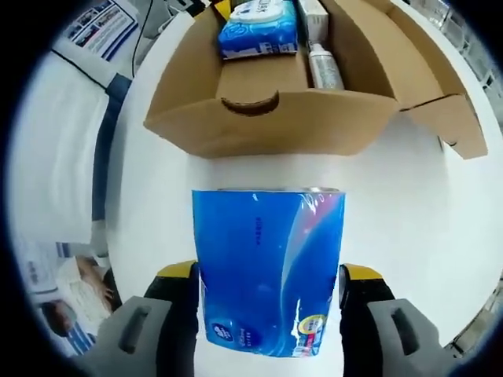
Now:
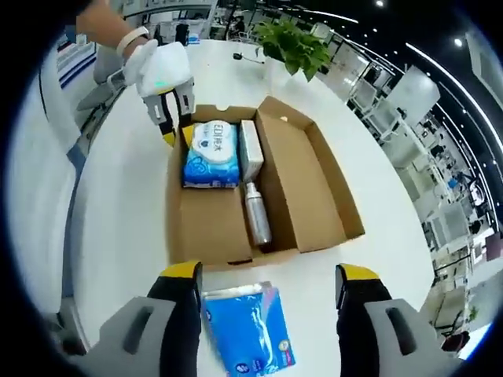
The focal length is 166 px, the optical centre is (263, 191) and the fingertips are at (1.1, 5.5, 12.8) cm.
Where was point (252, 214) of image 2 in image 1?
[316, 71]
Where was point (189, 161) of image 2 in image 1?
[225, 29]
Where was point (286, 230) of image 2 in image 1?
[372, 81]
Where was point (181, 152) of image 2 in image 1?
[218, 27]
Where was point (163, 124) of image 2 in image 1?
[190, 8]
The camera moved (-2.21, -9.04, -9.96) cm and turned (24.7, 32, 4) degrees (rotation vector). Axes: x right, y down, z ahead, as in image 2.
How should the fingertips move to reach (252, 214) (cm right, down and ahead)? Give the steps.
Same point in image 1: (316, 71)
Lens distortion: too large to triangulate
Depth ≈ 26.9 cm
Right of the camera = (x - centre x) × depth / focal length = (252 - 263) × 26.9 / 166 = -1.8 cm
Down from the camera = (y - centre y) × depth / focal length = (214 - 191) × 26.9 / 166 = 3.7 cm
From the fingertips = (right, down, depth) - fingertips = (-1.8, 3.7, 26.9) - (1.1, 5.5, 12.8) = (-2.9, -1.8, 14.1) cm
Between the fingers? no
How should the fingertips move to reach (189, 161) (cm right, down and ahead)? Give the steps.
Same point in image 1: (225, 29)
Lens distortion: noticeable, but triangulation still works here
With the camera's turn undone = (225, 29) rotated by (-24.7, -32, -4) degrees = (120, 111)
Parallax in x = 120 - 189 = -69 px
Pixels from centre = 120 - 263 = -143 px
Depth = (focal length × move right - pixels from centre × move ahead) / parallax = (166 × (-2.21) - (-143) × (-9.96)) / (-69) = (-366.86 - 1424.28) / (-69) = -1791.14 / (-69) = 26.0 cm
Right of the camera ≈ -12.5 cm
Down from the camera ≈ -5.1 cm
From the fingertips = (right, down, depth) - fingertips = (-12.5, -5.1, 26.0) - (1.1, 5.5, 12.8) = (-13.6, -10.6, 13.2) cm
Between the fingers? no
